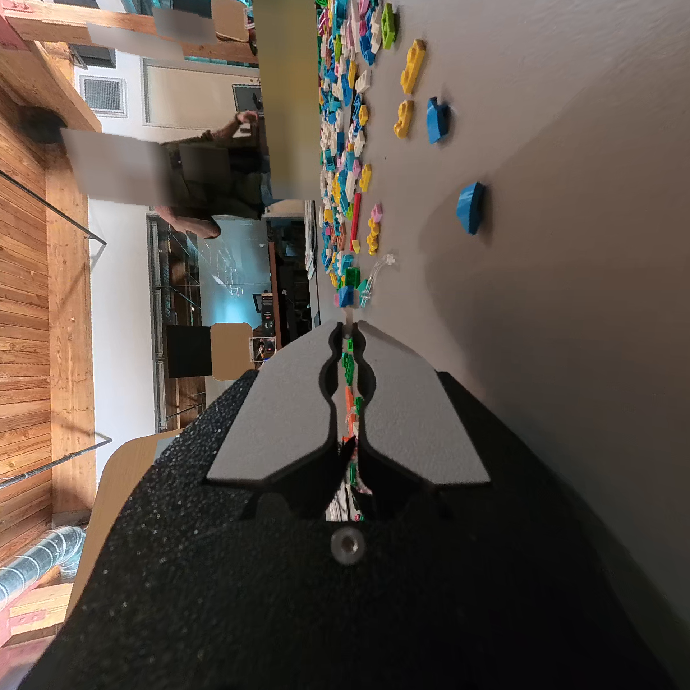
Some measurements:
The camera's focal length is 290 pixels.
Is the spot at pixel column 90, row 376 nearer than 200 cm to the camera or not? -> No
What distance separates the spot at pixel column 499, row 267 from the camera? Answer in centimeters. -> 8.9
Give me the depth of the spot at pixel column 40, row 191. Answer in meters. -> 3.362
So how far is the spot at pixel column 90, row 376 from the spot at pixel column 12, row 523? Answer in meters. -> 1.481
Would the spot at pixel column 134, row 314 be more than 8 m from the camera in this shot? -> No
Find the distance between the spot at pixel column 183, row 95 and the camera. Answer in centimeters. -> 400.3
